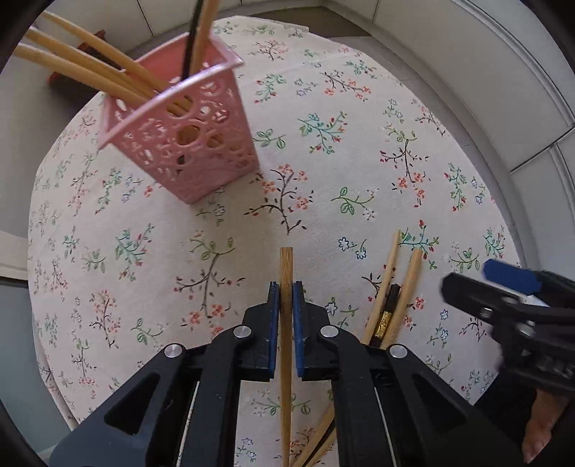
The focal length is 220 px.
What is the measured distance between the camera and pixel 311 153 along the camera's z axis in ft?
0.577

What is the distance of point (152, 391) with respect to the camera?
0.150ft

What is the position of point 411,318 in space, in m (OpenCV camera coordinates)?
(0.099, 0.067, 0.148)

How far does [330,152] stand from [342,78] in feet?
0.362

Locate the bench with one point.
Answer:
(359,162)

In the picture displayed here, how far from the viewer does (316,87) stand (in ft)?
0.636

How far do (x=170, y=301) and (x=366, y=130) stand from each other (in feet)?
0.737

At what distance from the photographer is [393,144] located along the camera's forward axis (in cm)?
17.9

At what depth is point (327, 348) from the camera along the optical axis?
0.073m

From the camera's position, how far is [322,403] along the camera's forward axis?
13.5 centimetres

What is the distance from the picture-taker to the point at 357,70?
203 millimetres

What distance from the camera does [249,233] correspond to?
16.2 centimetres

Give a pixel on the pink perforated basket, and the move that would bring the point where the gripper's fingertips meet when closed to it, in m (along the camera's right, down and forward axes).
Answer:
(191, 144), offset (-0.055, -0.087, -0.019)

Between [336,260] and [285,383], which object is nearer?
[285,383]

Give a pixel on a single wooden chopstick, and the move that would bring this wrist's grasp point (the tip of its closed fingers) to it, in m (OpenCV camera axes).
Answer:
[286,266], offset (0.000, -0.016, -0.001)

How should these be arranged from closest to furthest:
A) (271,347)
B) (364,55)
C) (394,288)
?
(271,347) < (394,288) < (364,55)

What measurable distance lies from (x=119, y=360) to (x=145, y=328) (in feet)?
0.182

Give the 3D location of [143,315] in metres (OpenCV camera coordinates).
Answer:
(-0.120, 0.067, 0.148)

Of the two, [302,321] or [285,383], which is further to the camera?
[285,383]

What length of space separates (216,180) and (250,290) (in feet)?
0.281
